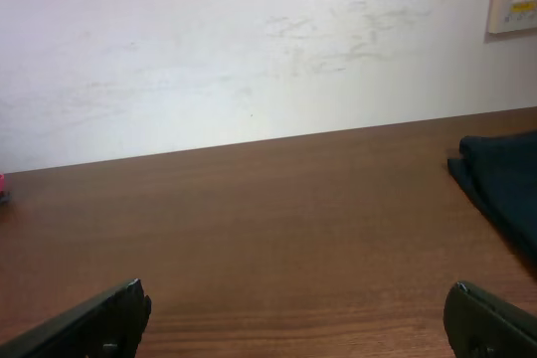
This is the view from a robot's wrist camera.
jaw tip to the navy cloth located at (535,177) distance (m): 0.410
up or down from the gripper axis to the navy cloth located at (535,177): down
